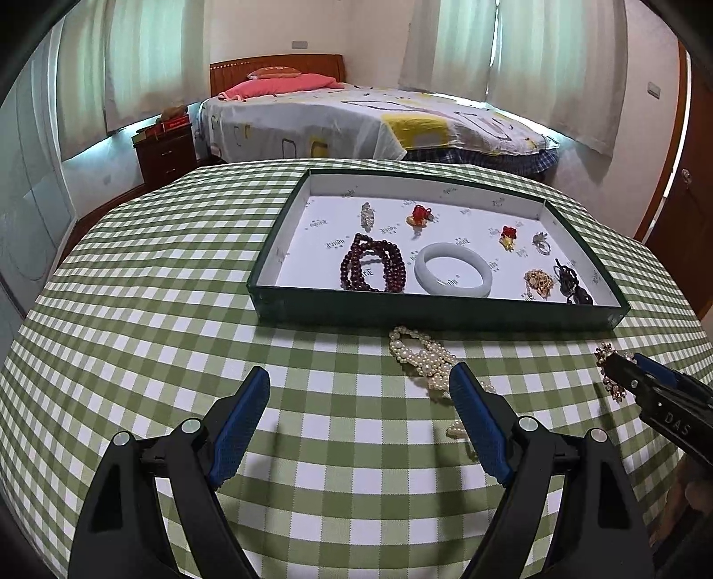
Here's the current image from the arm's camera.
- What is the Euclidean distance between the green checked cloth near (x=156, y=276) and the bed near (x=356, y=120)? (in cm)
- 53.5cm
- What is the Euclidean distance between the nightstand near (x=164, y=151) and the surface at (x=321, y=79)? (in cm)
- 133.4cm
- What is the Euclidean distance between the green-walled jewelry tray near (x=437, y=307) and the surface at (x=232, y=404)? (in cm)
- 12.7cm
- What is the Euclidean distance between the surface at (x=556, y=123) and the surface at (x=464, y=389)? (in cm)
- 179.1cm
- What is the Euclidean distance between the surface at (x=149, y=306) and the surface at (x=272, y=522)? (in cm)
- 19.9cm
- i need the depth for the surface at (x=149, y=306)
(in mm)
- 188mm
